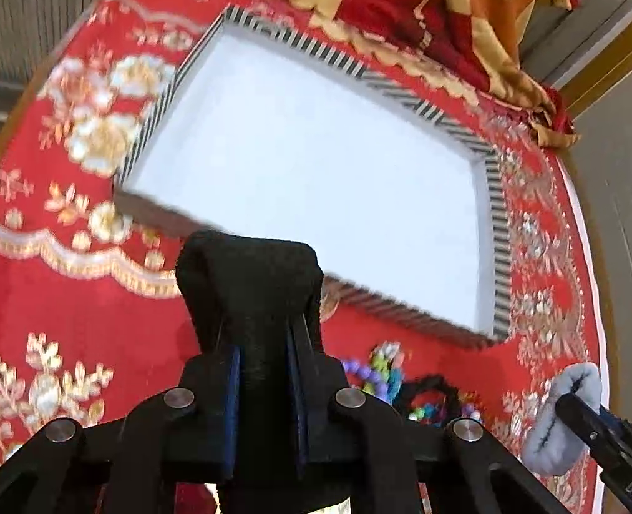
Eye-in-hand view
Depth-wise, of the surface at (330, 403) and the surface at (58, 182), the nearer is the surface at (330, 403).
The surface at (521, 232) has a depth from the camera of 17 in.
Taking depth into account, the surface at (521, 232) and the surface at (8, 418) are 21 in apart.
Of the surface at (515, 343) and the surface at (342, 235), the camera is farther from the surface at (515, 343).
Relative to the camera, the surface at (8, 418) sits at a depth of 6 in.
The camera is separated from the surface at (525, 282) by 16 in.
